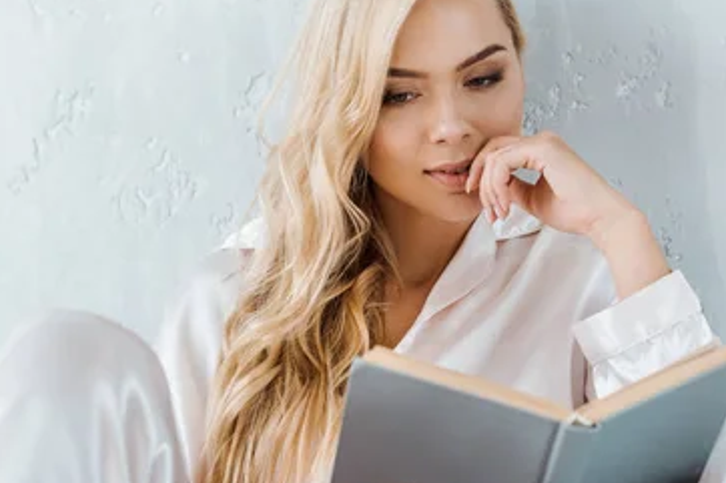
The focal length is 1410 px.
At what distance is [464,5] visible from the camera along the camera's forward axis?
150 cm

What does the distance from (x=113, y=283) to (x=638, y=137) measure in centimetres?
70

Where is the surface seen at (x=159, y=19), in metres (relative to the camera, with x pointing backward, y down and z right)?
(-1.79, -0.28, -0.26)

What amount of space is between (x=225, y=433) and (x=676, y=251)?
0.57m

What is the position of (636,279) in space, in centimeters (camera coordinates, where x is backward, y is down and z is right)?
(-142, 4, 27)

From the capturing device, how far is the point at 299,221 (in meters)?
1.60

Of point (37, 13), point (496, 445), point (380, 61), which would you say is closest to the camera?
point (496, 445)

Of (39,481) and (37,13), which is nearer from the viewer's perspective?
(39,481)

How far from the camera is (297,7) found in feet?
5.75

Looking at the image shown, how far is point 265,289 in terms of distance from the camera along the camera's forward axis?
1629 mm

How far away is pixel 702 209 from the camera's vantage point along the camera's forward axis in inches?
65.1

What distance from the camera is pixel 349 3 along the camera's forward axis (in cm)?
152

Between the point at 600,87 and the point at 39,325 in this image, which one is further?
the point at 600,87

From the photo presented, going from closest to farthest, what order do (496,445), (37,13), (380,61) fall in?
(496,445), (380,61), (37,13)

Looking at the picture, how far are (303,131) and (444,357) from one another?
0.30 meters

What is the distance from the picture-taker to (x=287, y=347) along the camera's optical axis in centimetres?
160

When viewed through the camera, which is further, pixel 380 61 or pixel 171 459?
pixel 380 61

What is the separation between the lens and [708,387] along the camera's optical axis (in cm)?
108

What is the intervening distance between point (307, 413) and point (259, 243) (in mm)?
210

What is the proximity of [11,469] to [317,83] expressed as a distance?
0.60 metres

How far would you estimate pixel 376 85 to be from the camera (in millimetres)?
1471

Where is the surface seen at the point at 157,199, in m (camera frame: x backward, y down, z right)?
(-1.83, -0.05, -0.27)

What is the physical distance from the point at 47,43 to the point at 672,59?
31.2 inches
